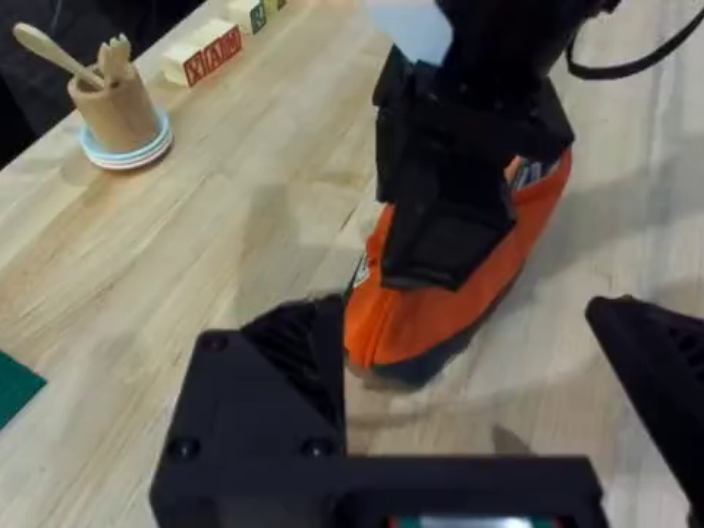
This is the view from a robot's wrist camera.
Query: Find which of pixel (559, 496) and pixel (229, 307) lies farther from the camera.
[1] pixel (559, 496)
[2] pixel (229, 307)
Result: 2
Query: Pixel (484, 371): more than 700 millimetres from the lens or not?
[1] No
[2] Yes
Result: 1
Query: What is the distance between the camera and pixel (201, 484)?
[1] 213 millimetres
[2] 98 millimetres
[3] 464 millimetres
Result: 2
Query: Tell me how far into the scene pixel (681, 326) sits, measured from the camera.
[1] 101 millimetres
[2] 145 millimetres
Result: 2
